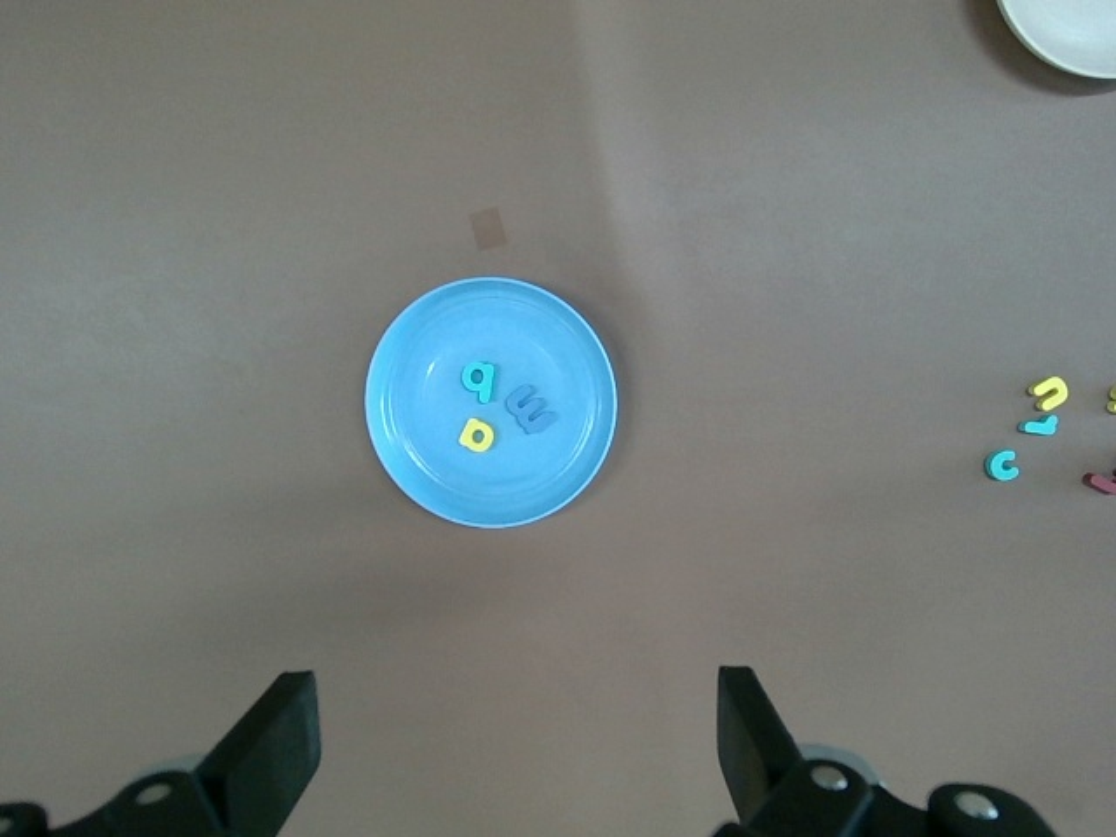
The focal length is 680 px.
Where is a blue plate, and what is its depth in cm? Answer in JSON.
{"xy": [419, 480], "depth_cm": 54.7}
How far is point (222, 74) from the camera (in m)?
0.522
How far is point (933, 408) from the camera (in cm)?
55.0
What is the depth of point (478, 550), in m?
0.571
